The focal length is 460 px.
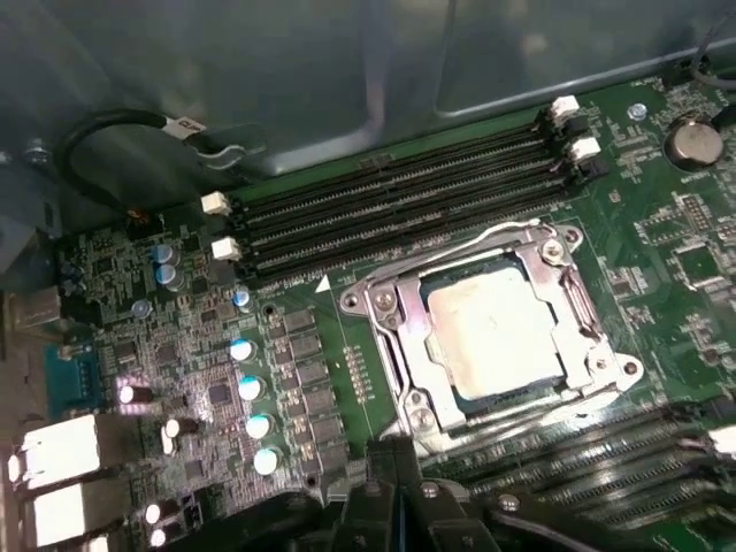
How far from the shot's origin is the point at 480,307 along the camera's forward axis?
0.564 ft

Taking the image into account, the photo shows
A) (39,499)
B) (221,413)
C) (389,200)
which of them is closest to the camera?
(39,499)

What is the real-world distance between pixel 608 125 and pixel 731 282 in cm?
8.2

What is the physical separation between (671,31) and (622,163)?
5.5 cm

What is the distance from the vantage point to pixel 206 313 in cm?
18.2

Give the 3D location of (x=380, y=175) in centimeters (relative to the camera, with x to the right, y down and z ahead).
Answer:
(0.6, -4.5, 19.3)

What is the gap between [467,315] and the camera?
17.1cm

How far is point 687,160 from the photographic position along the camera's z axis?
0.19m

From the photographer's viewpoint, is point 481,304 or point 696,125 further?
point 696,125

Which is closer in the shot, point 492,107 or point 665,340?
point 665,340

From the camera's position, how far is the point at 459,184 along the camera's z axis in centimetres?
19.4

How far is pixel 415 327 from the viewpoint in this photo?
0.17 metres

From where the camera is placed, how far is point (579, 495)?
15.8 centimetres

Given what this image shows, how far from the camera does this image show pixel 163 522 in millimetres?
153

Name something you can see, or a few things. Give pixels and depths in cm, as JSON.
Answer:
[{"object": "green board", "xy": [197, 358], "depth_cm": 17.8}, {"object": "socket", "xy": [405, 405], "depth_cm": 16.7}, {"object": "small round capacitors", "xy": [251, 390], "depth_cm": 16.6}]

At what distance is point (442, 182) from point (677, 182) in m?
0.10

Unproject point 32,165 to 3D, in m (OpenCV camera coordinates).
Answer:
(-0.107, -0.037, 0.145)

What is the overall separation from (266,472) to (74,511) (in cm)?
5.9
